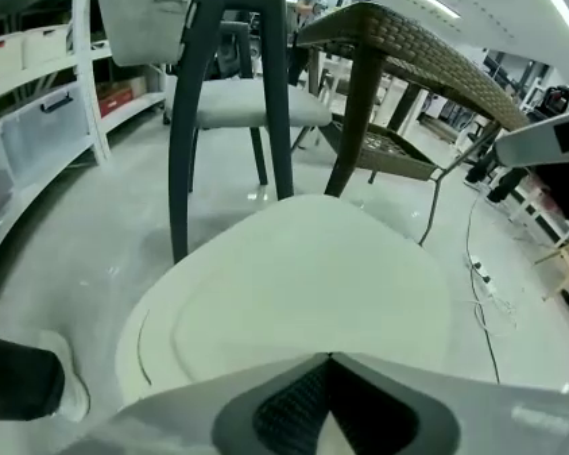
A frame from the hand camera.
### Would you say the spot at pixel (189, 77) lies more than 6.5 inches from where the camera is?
Yes.

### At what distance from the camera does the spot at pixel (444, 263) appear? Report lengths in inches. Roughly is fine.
29 inches.

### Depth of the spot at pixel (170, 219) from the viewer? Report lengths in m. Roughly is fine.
0.44 metres.

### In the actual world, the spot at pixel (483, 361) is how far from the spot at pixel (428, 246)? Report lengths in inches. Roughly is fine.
22 inches.

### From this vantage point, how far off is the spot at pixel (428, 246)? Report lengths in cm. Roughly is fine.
81 centimetres.

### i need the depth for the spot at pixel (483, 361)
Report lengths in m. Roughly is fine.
0.40 metres.

